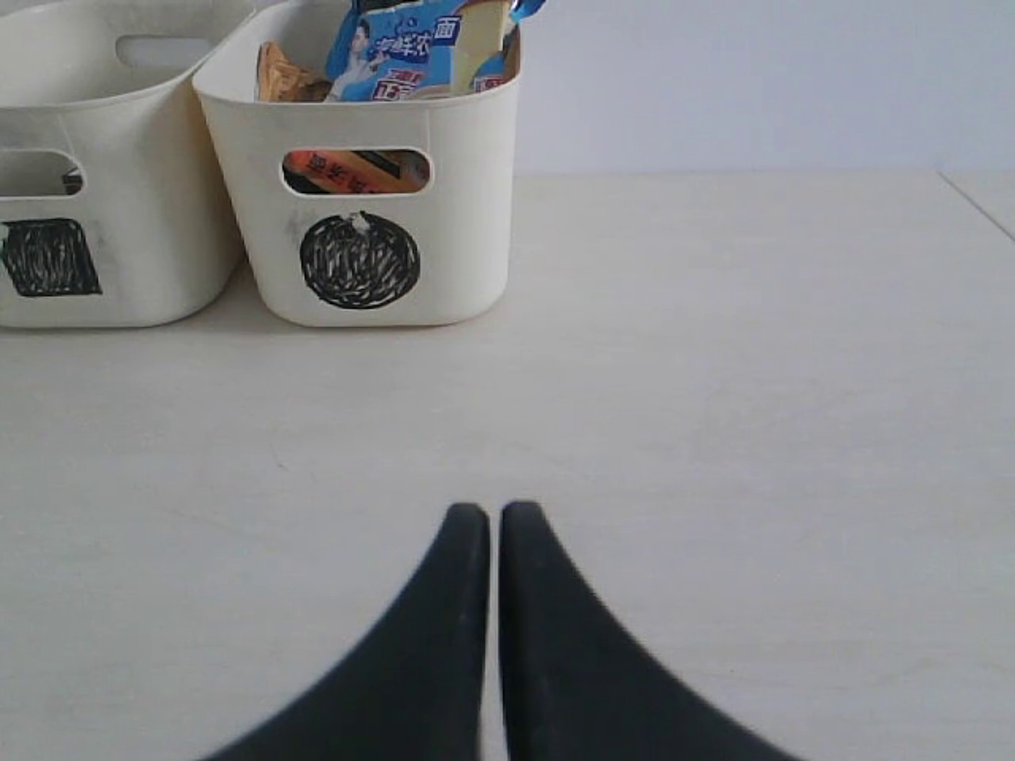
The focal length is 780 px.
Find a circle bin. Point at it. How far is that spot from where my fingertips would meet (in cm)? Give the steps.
Where the fingertips would meet: at (501, 555), depth: about 12.0 cm
Circle bin: at (371, 206), depth: about 41.9 cm
Ahead = object depth - fingertip depth = 41.9 - 12.0 = 29.9 cm
Right of the fingertips: about -7.1 cm
Down from the fingertips: about -10.7 cm
Straight-line distance = sqrt(ahead^2 + right^2 + down^2) = sqrt(29.9^2 + (-7.1)^2 + (-10.7)^2) = 32.5 cm
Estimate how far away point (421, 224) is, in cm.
42.7
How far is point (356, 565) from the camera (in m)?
0.332
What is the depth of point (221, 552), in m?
0.338
